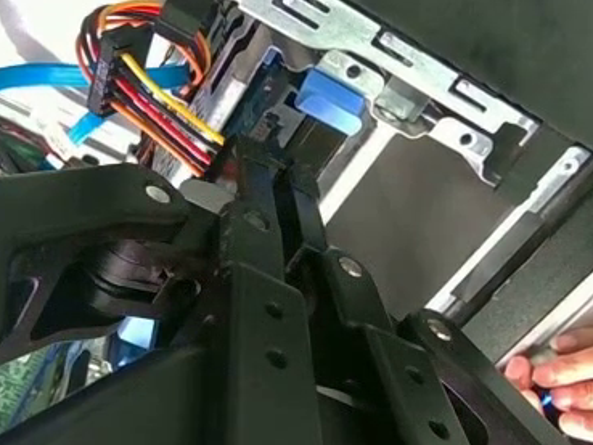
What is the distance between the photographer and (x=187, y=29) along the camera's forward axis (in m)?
0.136

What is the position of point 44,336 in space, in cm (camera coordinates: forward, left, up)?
(10.3, 4.2, -1.9)

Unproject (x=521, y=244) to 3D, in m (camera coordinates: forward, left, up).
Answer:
(0.177, -0.059, -0.006)

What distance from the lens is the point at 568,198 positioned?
170 millimetres

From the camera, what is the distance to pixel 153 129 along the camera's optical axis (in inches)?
6.29

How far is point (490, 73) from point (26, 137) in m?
0.211

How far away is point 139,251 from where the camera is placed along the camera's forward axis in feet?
0.355

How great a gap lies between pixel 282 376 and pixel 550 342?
39.8 centimetres

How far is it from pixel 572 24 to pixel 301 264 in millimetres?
77

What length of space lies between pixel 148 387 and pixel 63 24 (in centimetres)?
26.3

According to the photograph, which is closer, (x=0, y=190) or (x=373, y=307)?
(x=0, y=190)

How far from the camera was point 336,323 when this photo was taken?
110 millimetres

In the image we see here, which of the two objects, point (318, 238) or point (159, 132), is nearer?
point (318, 238)

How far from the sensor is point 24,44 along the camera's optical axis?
296 millimetres

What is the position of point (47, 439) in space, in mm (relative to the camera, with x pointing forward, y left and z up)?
(63, 26, -22)

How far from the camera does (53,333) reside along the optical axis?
4.10 inches

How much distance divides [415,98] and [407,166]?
0.352 feet

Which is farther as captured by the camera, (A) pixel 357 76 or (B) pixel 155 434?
(A) pixel 357 76

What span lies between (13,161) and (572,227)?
0.691ft

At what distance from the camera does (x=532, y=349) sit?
1.440ft

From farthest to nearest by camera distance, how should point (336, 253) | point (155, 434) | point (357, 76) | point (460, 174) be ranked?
point (460, 174) → point (357, 76) → point (336, 253) → point (155, 434)

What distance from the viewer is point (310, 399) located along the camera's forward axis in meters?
0.078

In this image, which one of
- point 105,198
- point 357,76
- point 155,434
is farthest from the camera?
point 357,76
